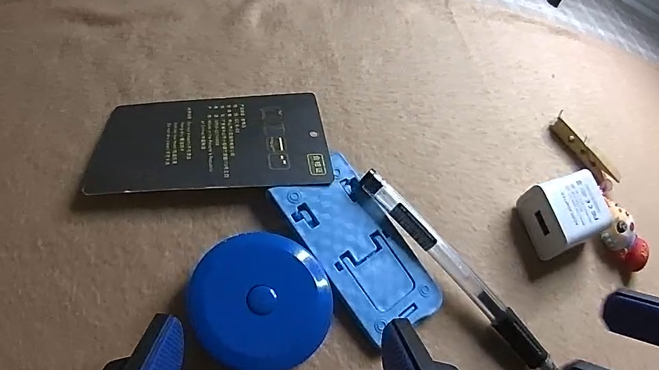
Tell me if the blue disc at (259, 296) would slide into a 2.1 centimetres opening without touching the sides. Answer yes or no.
no
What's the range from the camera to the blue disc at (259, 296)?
13.6 centimetres
